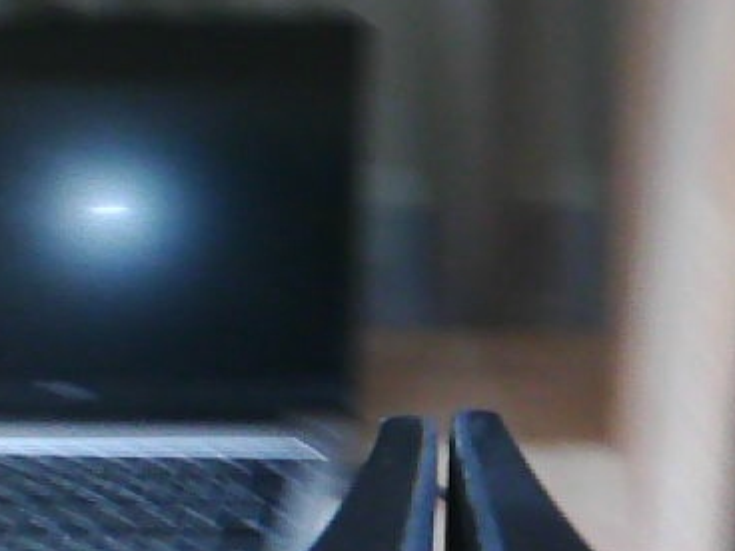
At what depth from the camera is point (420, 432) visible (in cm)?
11.0

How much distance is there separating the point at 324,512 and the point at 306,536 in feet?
0.058

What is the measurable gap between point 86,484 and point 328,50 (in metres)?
0.252

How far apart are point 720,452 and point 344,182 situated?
0.926ft

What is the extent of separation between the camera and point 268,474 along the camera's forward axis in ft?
1.571

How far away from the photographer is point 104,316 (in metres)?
0.544

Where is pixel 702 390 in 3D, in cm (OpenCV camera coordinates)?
(10.0, 3.4, 29.1)

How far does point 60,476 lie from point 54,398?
0.215 ft

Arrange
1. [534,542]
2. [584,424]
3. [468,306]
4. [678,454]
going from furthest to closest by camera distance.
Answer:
1. [468,306]
2. [584,424]
3. [678,454]
4. [534,542]

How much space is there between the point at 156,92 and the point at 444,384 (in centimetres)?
22.9

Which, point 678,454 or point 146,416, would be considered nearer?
point 678,454

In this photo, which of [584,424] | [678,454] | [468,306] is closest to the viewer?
[678,454]

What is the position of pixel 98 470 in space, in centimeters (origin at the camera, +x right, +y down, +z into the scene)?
(-12.8, 9.4, 49.3)

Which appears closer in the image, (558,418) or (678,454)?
(678,454)

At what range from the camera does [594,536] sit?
0.434 metres

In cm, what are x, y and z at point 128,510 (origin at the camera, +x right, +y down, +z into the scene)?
(-10.7, 10.6, 46.3)

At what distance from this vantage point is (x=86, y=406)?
543 millimetres

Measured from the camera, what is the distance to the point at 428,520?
0.092 meters

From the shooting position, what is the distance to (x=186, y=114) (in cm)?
53.9

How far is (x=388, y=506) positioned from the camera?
0.092 m

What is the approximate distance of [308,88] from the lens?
1.757 ft

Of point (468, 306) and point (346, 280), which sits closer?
point (346, 280)

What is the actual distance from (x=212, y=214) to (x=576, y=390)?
223 mm
